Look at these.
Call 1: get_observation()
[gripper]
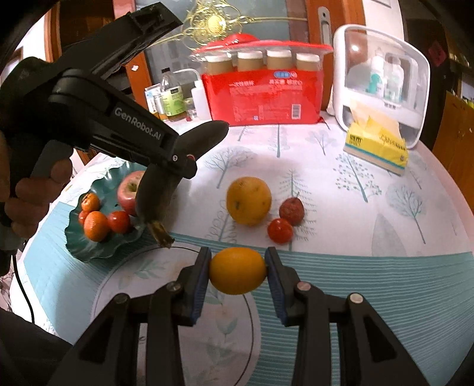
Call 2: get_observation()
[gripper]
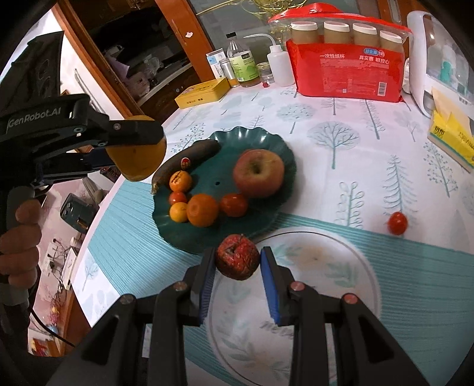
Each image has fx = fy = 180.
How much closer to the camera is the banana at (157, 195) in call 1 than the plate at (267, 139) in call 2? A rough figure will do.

15 centimetres

